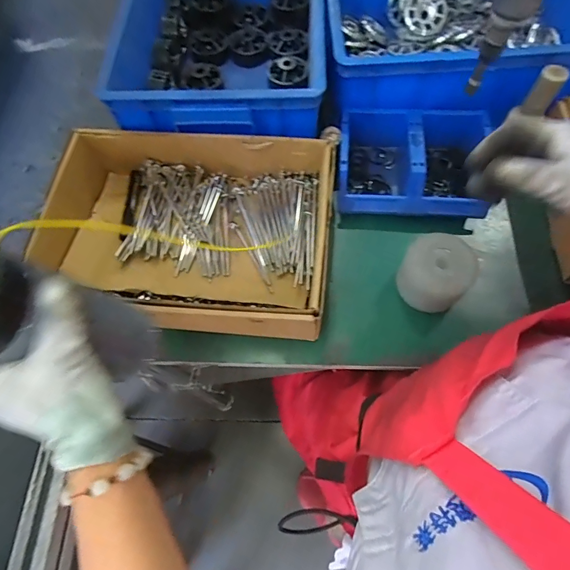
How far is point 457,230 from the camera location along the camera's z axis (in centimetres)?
55.4

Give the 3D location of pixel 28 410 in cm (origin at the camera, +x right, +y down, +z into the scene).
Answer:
(-16.6, 8.1, 24.5)

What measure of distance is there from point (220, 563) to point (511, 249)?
100.0 cm

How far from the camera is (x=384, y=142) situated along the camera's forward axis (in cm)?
61.6

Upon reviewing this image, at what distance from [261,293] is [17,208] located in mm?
446

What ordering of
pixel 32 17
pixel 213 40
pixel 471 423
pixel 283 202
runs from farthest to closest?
pixel 32 17, pixel 213 40, pixel 283 202, pixel 471 423

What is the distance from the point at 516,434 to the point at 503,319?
334 millimetres

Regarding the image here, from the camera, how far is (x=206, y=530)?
1.013m

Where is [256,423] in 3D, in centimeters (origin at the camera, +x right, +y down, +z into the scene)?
(-8.7, 43.1, 117.9)

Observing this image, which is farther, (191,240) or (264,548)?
(264,548)

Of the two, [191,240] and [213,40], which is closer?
[191,240]

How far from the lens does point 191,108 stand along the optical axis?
502mm

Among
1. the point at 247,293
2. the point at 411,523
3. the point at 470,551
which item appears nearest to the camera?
the point at 470,551

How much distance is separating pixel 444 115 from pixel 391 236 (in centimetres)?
19.1

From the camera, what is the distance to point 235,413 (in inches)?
46.10

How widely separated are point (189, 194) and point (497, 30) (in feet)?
1.340

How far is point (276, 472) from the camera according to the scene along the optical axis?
1.120m

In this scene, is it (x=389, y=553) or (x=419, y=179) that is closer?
(x=389, y=553)

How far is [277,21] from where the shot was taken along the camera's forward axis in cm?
70.8

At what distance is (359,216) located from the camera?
56.6 cm

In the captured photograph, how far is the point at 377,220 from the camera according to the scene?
1.855 ft

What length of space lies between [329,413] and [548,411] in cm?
38.7

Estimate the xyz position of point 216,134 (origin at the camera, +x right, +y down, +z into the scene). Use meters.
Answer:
(-0.096, -0.211, 0.534)
